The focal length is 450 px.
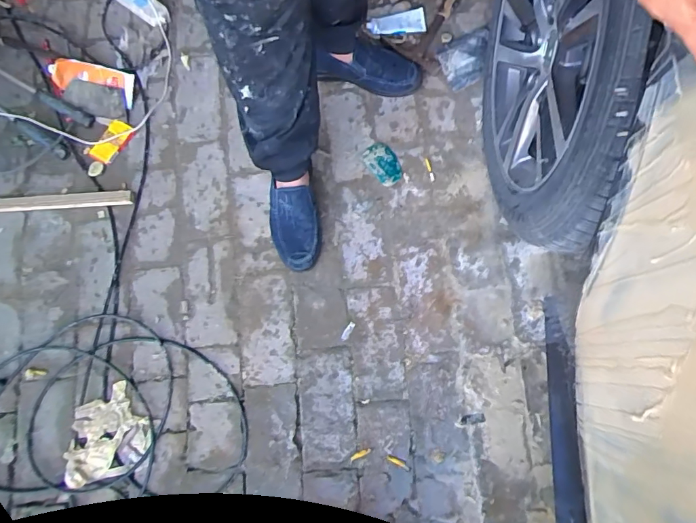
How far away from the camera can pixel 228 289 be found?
91.9cm

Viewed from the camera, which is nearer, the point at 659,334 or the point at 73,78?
the point at 659,334

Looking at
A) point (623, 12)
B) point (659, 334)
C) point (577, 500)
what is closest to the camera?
point (659, 334)

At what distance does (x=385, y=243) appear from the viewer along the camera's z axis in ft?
3.129

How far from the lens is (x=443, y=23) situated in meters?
1.057

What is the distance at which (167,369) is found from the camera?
0.887m

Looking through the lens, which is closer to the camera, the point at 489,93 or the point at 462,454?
the point at 462,454

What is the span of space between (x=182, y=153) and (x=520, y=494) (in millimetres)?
970

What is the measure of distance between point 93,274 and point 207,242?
233mm

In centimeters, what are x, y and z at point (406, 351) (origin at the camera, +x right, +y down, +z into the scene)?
(11.7, 18.0, 90.1)

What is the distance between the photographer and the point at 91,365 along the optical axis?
0.876 m

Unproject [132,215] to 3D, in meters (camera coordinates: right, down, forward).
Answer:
(-0.457, -0.097, 0.957)

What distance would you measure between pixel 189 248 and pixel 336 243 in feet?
1.006

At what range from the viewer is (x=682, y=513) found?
1.075ft

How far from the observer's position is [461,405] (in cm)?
87.5

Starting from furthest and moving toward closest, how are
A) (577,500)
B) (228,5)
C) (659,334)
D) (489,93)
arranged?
(489,93) → (577,500) → (228,5) → (659,334)

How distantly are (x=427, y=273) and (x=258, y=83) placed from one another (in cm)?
49.4

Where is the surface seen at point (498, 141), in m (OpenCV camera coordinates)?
(0.301, -0.240, 0.903)

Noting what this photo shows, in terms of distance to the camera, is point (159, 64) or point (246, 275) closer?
point (246, 275)

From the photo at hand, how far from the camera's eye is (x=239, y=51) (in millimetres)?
625

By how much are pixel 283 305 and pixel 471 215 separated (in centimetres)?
44.1

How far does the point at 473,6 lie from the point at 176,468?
1.190 metres

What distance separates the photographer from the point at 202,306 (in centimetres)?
91.0
